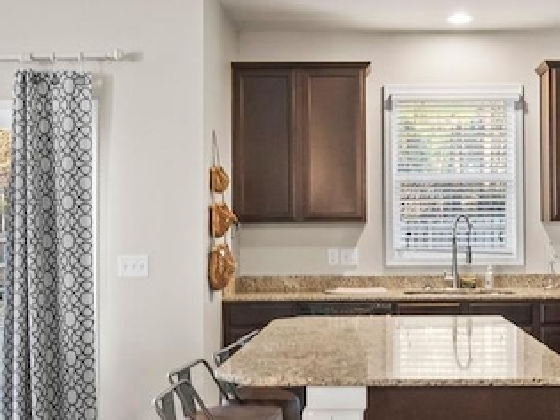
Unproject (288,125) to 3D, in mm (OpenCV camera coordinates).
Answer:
(68, -569, 4967)

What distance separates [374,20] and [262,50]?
862 millimetres

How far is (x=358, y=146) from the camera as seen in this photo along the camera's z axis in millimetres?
4929

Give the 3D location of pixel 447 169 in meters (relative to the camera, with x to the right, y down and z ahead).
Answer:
(1.21, -0.29, 5.19)

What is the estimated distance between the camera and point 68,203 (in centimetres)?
424

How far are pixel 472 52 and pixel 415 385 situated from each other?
3.77 meters

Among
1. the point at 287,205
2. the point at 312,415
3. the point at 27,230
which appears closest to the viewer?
the point at 312,415

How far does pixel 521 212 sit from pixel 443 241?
0.60m

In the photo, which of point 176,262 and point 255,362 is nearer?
point 255,362

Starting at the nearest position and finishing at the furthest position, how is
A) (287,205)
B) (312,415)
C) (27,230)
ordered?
(312,415), (27,230), (287,205)

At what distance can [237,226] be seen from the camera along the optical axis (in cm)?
522

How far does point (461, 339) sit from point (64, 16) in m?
3.03

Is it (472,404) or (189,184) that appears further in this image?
(189,184)

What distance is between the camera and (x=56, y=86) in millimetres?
4279

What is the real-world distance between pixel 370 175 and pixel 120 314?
2.00 m

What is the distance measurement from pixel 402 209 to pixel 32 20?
264cm

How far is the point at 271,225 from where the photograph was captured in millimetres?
5261

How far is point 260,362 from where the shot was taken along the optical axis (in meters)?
2.22

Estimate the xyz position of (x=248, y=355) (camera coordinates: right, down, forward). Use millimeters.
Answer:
(-97, 461, 2364)

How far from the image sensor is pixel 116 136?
4351 mm

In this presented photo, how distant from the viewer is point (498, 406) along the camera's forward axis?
6.53 feet

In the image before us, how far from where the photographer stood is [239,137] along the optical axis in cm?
502
